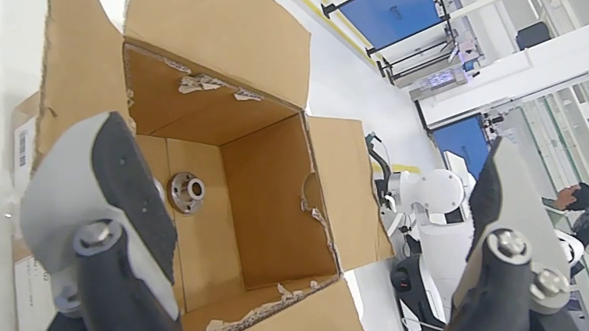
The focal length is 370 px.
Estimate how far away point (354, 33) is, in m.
4.27
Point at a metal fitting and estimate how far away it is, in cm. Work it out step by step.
Location: (186, 191)
Edges: (179, 212), (191, 173)
Size in pixels = sqrt((191 - 179)**2 + (212 - 173)**2) = 41 px
True size ~ 5.5 cm
Depth = focal length * true size / size in pixels = 370 * 5.5 / 41 = 49.6 cm
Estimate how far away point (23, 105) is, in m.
0.35
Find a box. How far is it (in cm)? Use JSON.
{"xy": [271, 210], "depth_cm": 54.6}
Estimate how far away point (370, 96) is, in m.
4.29
